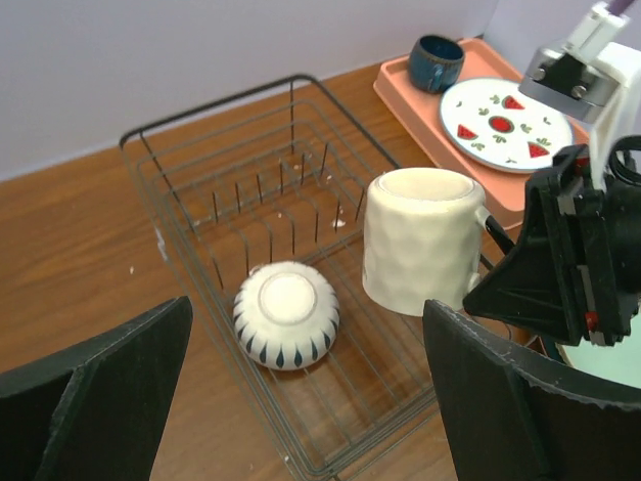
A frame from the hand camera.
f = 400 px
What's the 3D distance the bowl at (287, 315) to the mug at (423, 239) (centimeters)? 16.7 cm.
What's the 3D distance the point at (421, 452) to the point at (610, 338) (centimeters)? 25.1 cm.
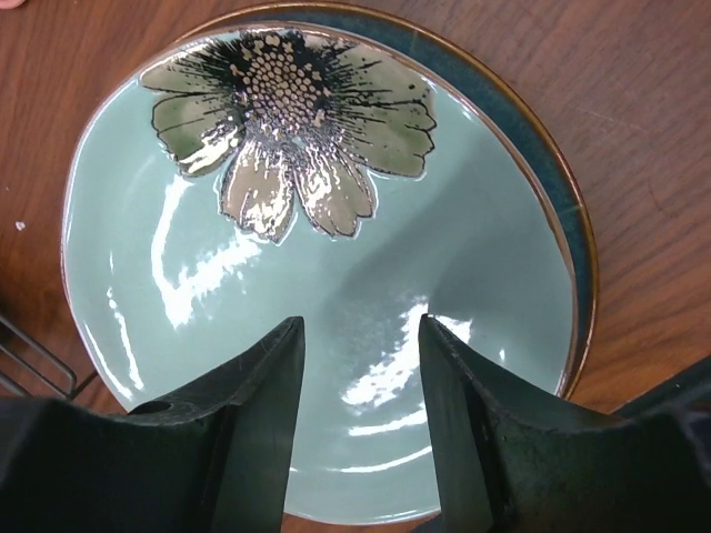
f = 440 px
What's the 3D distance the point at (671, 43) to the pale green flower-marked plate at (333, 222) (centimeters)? 12.6 cm.
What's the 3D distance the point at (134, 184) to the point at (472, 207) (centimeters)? 12.0 cm.
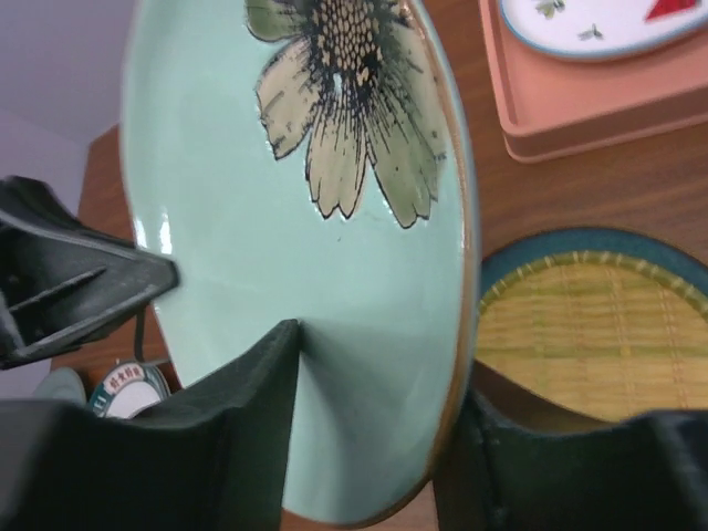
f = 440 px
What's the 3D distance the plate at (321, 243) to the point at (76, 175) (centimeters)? 100.1 cm.
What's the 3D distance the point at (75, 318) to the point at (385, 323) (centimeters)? 18.9 cm.
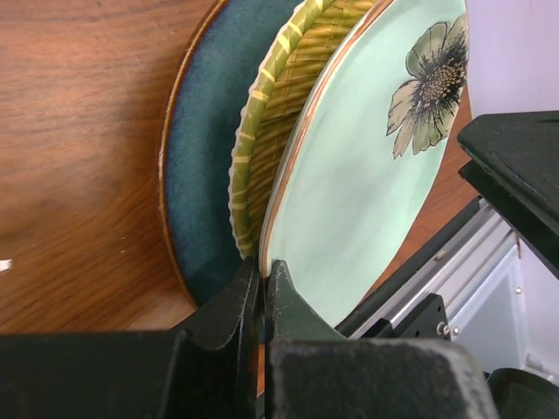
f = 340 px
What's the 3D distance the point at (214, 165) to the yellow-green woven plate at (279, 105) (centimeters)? 6.2 cm.
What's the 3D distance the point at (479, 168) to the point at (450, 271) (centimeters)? 24.8 cm.
